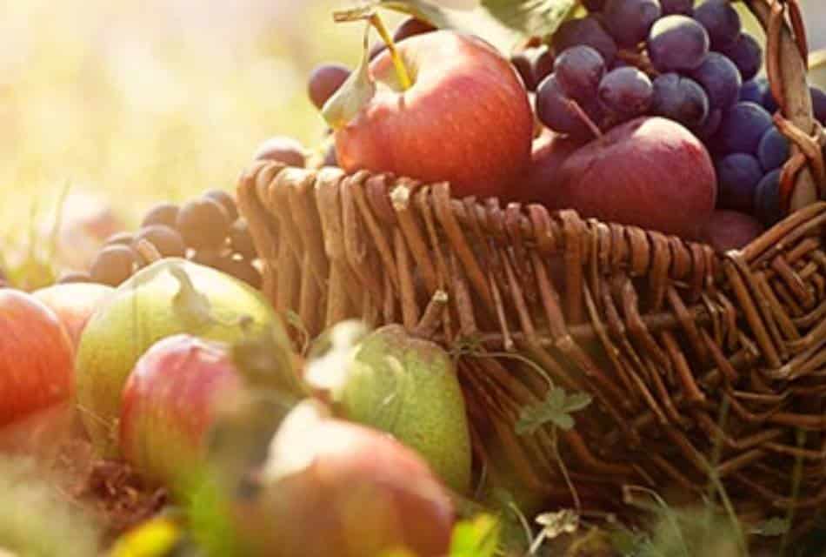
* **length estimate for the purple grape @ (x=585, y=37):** 2.5 cm
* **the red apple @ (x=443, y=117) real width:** 7.9 cm
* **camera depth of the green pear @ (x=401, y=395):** 79.7 cm
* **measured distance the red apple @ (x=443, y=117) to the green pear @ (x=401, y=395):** 15.3 cm
